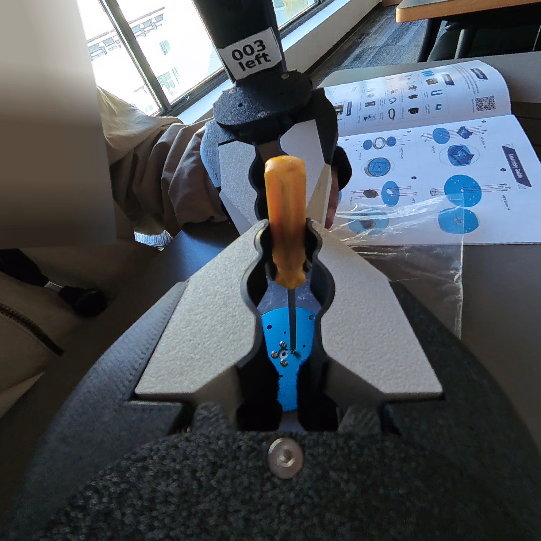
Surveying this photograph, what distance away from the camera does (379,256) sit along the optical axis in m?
0.260

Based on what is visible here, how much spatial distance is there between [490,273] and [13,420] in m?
0.405

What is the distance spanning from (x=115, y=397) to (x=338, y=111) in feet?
1.542

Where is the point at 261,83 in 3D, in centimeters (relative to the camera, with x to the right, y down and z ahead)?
(-0.5, -14.0, 21.1)

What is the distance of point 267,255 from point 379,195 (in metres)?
0.231

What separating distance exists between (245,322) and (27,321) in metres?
0.299

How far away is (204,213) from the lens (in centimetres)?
35.3

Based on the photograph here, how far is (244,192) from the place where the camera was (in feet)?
0.563

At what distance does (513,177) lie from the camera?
0.268 m

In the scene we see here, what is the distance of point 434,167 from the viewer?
309mm

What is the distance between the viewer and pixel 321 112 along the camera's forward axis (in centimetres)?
18.5

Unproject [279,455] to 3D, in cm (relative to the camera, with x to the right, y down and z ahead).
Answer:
(0.2, 3.2, 5.4)

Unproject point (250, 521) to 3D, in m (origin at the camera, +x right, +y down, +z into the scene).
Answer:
(-0.002, 0.036, 0.045)

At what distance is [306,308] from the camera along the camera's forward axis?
0.250m

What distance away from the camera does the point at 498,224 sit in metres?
0.242

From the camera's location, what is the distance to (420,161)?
0.322m

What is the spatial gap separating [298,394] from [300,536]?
17.0 centimetres
